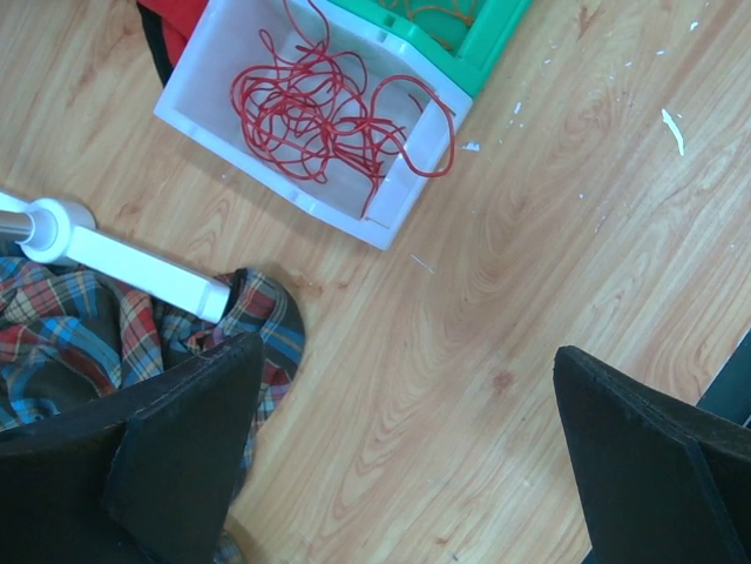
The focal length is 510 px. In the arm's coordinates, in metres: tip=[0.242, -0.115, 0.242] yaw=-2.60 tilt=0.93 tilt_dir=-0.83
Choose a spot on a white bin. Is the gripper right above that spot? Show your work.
White bin: pixel (225, 47)
Where the gripper would land: (491, 322)
Error right in the picture: about -0.179 m
Error up in the picture: about 0.189 m
Picture right, in the arm's axes = (cos(yaw), sin(yaw)) = (cos(-2.60), sin(-2.60)) = (-0.857, -0.516)
Picture up, in the arm's axes = (-sin(yaw), cos(yaw)) = (0.516, -0.857)
Move = error right * picture right + error up * picture up = -0.179 * (-0.857, -0.516) + 0.189 * (0.516, -0.857) = (0.251, -0.070) m
Target = tip + move = (0.242, -0.115) + (0.251, -0.070) = (0.493, -0.185) m
Length of the move = sqrt(0.251^2 + (-0.070)^2) = 0.261 m
Lined up (within 0.02 m)? 0.261 >= 0.02, so no
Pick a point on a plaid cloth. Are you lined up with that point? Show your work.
Plaid cloth: pixel (32, 335)
Where the gripper would land: (491, 322)
Error right in the picture: about -0.344 m
Error up in the picture: about -0.017 m
Picture right, in the arm's axes = (cos(yaw), sin(yaw)) = (cos(-2.60), sin(-2.60)) = (-0.857, -0.516)
Picture up, in the arm's axes = (-sin(yaw), cos(yaw)) = (0.516, -0.857)
Move = error right * picture right + error up * picture up = -0.344 * (-0.857, -0.516) + (-0.017) * (0.516, -0.857) = (0.286, 0.192) m
Target = tip + move = (0.242, -0.115) + (0.286, 0.192) = (0.528, 0.077) m
Length of the move = sqrt(0.286^2 + 0.192^2) = 0.344 m
Lined up (within 0.02 m)? 0.344 >= 0.02, so no
